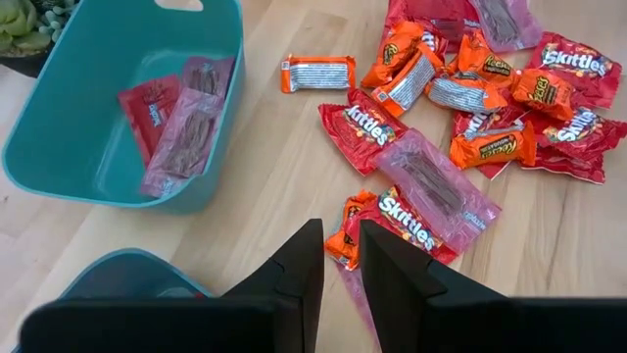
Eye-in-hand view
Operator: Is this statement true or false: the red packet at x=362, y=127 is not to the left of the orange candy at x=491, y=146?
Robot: false
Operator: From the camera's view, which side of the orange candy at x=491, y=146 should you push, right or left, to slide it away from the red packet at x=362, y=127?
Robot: left
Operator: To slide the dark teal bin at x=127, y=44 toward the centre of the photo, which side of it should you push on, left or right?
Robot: left
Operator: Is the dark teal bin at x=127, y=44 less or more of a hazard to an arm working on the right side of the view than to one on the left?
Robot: less
